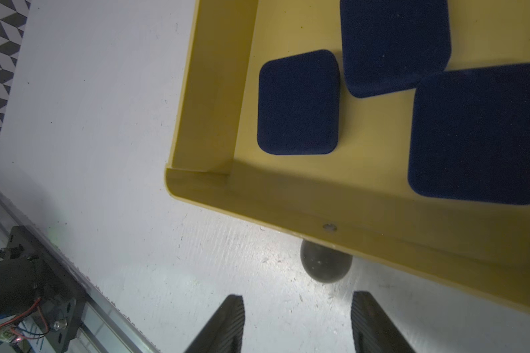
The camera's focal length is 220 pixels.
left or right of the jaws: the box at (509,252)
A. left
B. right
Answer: B
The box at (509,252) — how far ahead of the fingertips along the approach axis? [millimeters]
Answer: 21 mm
